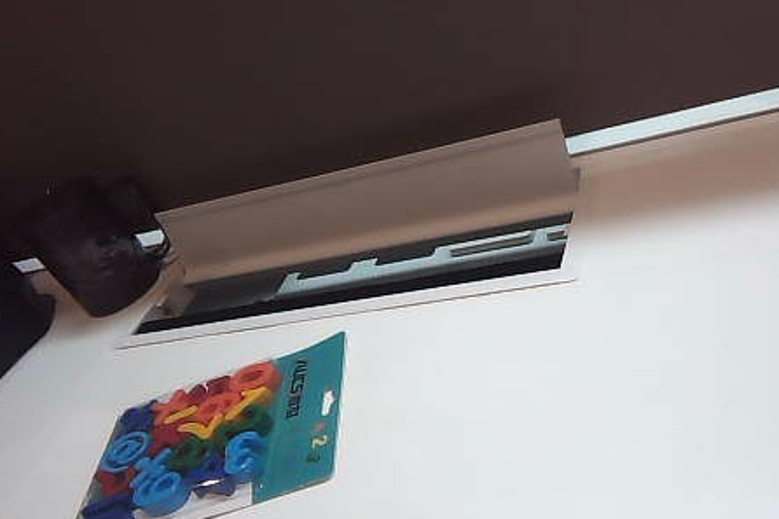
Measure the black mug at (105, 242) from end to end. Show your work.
Actual size ≈ 11.3 cm
Edge pixels: (58, 186), (146, 290)
Apparent size = √((146 − 58)² + (290 − 186)²) = 136 px
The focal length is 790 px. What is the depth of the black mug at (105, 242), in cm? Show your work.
Depth = focal length × actual size / apparent size = 790 × 11.3 / 136 = 65.6 cm
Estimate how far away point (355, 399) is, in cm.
48.3
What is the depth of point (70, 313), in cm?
73.3
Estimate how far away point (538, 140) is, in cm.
55.3
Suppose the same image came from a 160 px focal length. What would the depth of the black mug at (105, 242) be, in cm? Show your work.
Depth = focal length × actual size / apparent size = 160 × 11.3 / 136 = 13.3 cm
